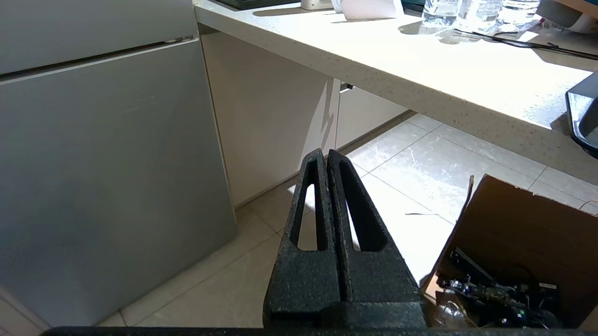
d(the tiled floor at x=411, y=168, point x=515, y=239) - 64 cm.
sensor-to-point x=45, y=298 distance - 80 cm.
